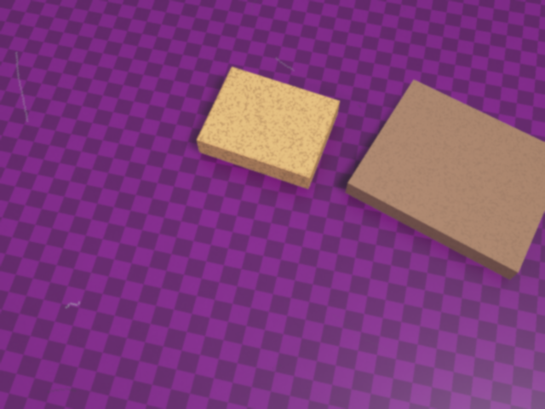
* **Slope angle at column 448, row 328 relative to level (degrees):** 0
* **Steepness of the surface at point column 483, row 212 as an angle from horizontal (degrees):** 8
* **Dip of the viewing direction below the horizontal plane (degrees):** 67
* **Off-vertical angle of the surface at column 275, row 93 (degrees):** 90
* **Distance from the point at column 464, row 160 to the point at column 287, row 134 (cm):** 9.2
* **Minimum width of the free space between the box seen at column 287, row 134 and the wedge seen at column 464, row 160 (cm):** 1.8
